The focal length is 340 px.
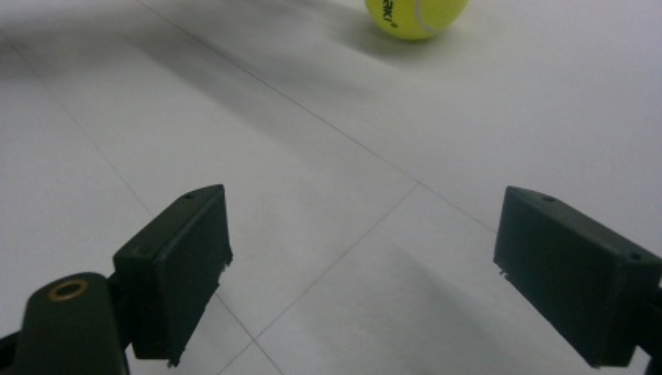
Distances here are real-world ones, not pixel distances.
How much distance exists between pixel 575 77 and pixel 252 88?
0.189 m

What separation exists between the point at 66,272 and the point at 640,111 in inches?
10.99

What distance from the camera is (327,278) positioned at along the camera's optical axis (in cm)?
12.6

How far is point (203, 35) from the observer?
23.6cm

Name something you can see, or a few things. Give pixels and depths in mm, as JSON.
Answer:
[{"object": "ball", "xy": [419, 16], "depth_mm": 192}]

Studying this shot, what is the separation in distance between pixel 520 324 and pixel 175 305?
0.109 m

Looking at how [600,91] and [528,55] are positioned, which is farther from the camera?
[528,55]

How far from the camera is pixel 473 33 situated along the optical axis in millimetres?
228

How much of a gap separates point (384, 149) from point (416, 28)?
0.087 m

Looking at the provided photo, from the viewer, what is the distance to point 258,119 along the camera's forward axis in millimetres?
181

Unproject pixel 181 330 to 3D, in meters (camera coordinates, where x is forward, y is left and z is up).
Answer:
(0.071, 0.031, -0.030)

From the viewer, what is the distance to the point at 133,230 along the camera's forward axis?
0.466ft

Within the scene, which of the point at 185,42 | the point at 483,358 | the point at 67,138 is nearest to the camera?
the point at 483,358

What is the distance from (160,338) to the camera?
6.6 centimetres

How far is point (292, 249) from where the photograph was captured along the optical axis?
13.4 centimetres

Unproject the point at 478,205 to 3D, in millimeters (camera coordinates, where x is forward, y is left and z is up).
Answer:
(144, -63, -8)

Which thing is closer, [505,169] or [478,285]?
[478,285]

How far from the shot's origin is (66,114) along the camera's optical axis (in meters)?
0.189
